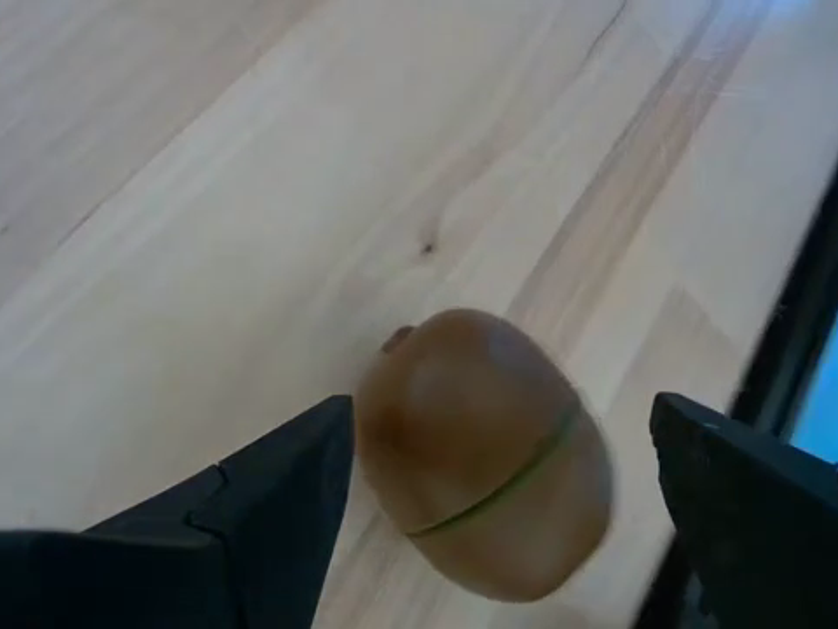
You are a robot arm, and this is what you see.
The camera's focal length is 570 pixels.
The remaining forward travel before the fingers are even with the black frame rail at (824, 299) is twelve centimetres.
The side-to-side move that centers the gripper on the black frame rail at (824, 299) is fifteen centimetres right.
